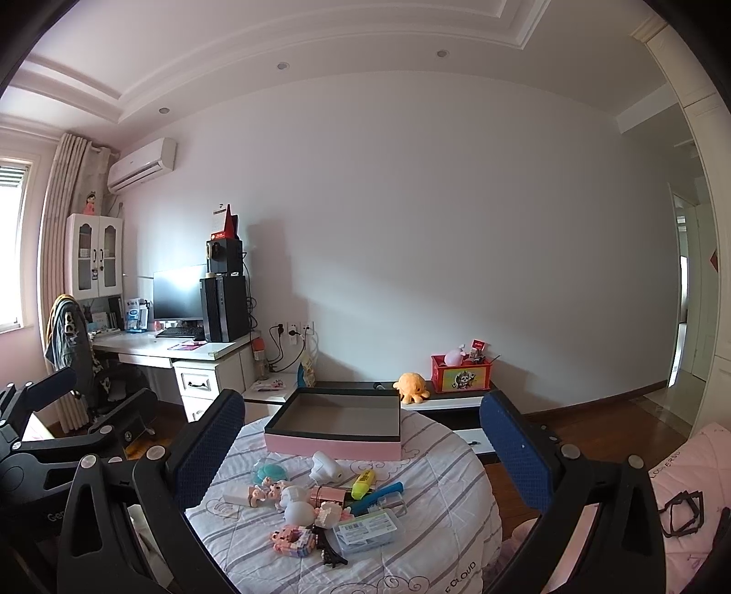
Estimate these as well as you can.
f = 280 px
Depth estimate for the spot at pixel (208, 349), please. Roughly 127.8 centimetres.
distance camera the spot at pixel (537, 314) Roughly 159.3 centimetres.
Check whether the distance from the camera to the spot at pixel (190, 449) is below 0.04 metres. Nope.
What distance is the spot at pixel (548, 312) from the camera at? Roughly 158.5 centimetres.
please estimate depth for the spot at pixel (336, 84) Roughly 152.5 centimetres.
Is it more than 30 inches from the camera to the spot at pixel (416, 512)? Nope.
